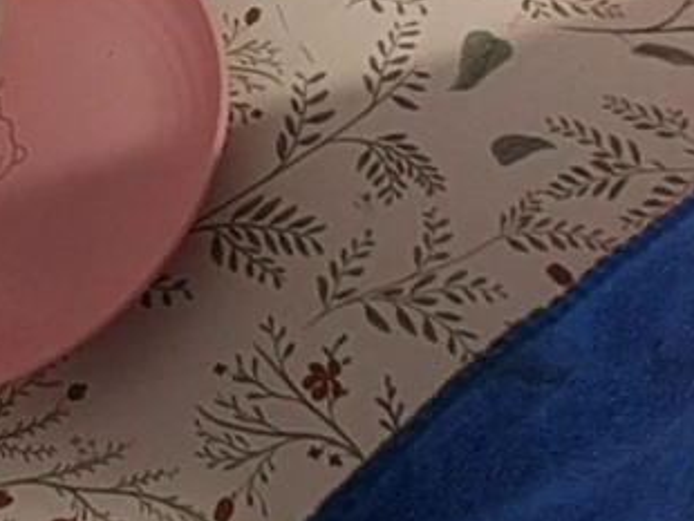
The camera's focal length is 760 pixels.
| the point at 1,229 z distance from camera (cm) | 24.8 |
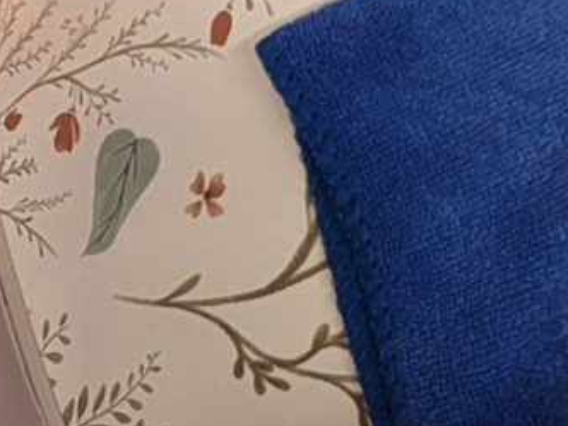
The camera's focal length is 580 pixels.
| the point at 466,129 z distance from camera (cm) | 9.9 |
